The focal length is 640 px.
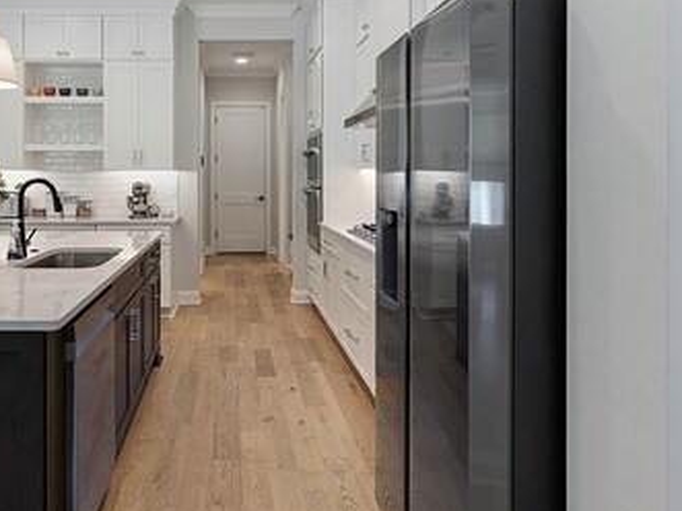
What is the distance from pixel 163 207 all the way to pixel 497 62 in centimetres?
513

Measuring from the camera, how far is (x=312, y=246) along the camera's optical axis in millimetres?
5920

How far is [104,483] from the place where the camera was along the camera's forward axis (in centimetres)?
215

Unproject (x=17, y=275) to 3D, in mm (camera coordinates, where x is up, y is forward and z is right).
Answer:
(-75, 2224, -1195)

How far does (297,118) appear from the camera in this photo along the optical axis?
675cm

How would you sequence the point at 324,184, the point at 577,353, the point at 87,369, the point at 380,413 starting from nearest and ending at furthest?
the point at 577,353, the point at 87,369, the point at 380,413, the point at 324,184

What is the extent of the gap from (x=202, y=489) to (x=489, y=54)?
1.96 meters

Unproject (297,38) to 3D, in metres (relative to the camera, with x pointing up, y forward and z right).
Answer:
(2.21, 6.41, -0.46)

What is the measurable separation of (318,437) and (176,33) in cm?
433

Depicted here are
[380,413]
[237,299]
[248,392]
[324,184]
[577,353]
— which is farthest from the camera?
[237,299]

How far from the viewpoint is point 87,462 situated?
6.25ft

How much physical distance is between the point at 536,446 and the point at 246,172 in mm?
9059

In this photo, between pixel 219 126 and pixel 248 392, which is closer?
pixel 248 392

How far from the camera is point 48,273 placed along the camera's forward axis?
7.48 ft

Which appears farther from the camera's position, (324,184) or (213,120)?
(213,120)

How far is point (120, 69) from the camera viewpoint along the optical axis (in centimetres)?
560

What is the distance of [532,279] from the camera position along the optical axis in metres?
1.41

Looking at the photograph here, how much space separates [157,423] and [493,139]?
241 centimetres

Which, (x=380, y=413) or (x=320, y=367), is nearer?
(x=380, y=413)

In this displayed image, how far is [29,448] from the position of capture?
1.60 meters

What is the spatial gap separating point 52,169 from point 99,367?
4.44m

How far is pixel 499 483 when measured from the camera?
1.44m

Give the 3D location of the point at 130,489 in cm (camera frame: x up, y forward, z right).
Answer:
(-92, 248, -83)
